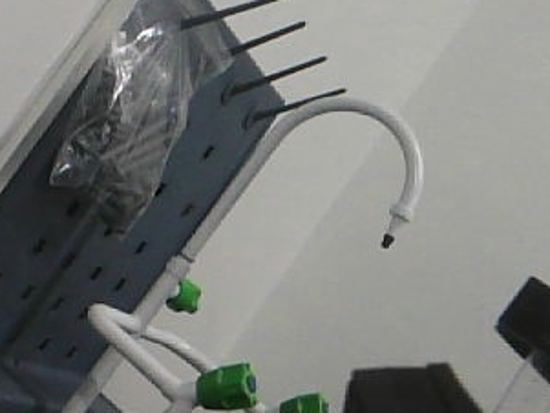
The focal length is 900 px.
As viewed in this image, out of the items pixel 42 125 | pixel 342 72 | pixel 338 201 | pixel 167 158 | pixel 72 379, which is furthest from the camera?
pixel 338 201

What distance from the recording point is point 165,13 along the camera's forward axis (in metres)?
0.962

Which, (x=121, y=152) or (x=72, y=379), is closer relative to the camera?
(x=121, y=152)

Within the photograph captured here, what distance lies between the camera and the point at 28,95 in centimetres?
90.6

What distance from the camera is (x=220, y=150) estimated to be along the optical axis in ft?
4.003

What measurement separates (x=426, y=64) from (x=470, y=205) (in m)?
0.270

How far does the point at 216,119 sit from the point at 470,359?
26.41 inches

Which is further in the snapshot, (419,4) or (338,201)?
(338,201)

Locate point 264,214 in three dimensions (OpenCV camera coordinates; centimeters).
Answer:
(-1.9, 1.5, 151.0)

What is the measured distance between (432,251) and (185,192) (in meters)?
0.584

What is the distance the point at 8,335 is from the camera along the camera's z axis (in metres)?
1.047

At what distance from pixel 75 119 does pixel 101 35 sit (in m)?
0.095

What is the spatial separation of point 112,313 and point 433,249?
0.811m

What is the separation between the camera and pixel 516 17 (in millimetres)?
1691

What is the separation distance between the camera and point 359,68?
4.831 ft

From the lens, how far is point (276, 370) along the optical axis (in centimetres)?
166.0

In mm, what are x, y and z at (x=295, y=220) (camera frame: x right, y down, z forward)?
(34, 26, 1625)

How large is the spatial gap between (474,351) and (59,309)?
763 mm

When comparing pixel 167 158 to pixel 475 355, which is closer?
pixel 167 158

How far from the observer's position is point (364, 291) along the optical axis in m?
1.647

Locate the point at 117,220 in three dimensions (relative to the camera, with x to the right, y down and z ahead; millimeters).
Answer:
(-177, 16, 1007)

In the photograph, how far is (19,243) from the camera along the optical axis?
3.196ft

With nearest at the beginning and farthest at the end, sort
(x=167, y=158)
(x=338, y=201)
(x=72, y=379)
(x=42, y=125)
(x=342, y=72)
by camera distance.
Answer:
(x=42, y=125) < (x=167, y=158) < (x=72, y=379) < (x=342, y=72) < (x=338, y=201)
